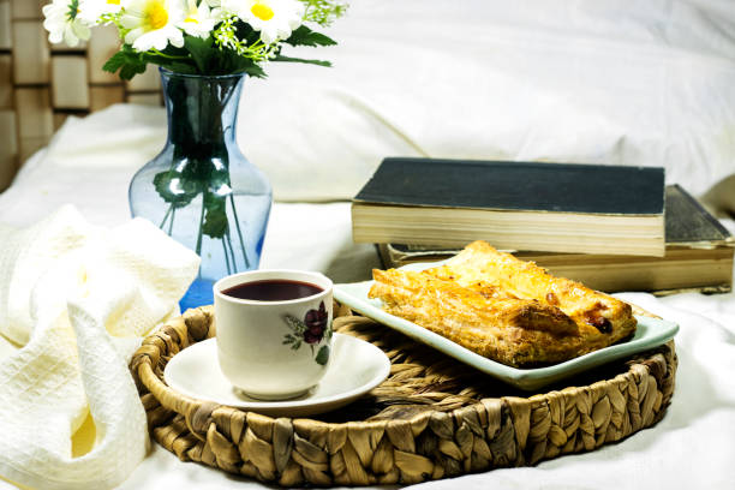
[INFO] the hardcover book with dark blue cover estimated length: 257 millimeters
[INFO] the blue glass vase grip opening: 99 millimeters
[INFO] size winner the golden puff pastry near [505, 306] or the wicker tray: the wicker tray
[INFO] estimated 3D distance, the hardcover book with dark blue cover near [514, 205] to the white saucer near [324, 396]: 337 millimeters
[INFO] foreground pick, the blue glass vase vs the white saucer: the white saucer
[INFO] the pale green square plate z distance from camera: 708 millimeters
